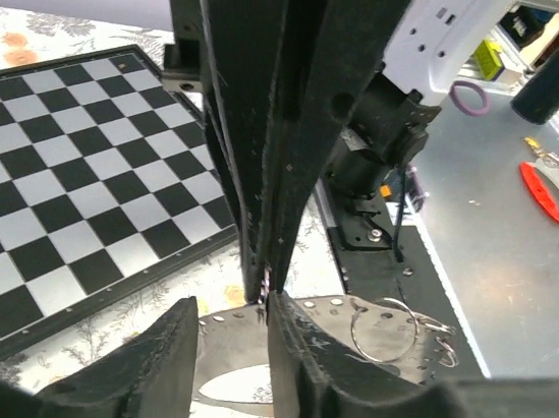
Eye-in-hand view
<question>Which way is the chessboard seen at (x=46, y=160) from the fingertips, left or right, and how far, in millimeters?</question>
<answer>Just about 187 millimeters left.</answer>
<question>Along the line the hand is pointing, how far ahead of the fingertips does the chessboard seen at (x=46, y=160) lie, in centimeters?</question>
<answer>Approximately 26 centimeters.</answer>
